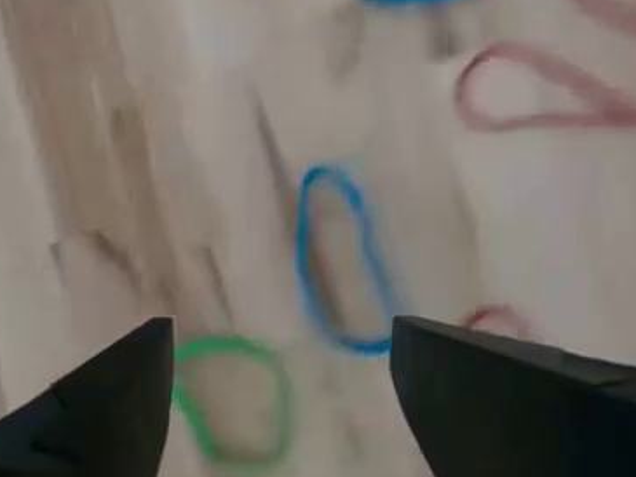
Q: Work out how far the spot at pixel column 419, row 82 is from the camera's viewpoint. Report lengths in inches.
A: approx. 8.8 in
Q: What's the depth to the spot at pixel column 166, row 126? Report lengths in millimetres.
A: approx. 231 mm
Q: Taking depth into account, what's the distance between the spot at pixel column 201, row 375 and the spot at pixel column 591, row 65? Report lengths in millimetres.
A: approx. 191 mm
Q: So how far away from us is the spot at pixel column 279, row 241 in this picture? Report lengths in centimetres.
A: approx. 23.2 cm
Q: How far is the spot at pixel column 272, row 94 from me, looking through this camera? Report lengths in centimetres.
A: approx. 22.7 cm
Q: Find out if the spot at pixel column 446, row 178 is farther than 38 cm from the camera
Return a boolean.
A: false
